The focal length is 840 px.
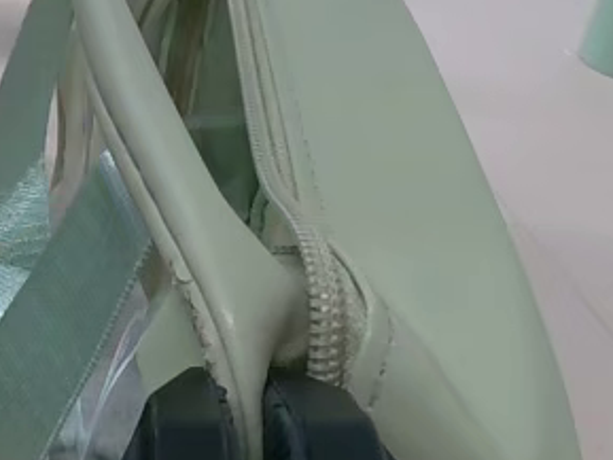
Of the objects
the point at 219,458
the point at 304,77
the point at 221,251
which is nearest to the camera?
the point at 219,458

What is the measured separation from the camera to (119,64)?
115mm

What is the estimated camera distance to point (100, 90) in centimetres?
11.6

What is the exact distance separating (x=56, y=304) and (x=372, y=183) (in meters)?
0.051

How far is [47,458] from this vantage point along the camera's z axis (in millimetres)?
145

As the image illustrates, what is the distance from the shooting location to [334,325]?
0.100 m

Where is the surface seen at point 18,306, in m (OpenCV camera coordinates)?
(-0.046, 0.012, 0.128)

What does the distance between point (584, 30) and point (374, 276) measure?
54.5 centimetres

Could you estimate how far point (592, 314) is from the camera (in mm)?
381

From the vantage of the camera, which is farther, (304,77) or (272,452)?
(304,77)

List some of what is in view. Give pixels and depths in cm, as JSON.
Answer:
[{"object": "zipper", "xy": [319, 299], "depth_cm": 10.1}]

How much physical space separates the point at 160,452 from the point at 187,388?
13 mm

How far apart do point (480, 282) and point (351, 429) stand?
0.061 m

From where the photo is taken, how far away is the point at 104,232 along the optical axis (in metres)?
0.112

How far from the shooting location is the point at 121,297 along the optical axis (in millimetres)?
110

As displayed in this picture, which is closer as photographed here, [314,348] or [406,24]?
[314,348]

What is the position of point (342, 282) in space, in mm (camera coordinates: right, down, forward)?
(4, 7, 103)

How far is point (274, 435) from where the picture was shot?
0.081 m
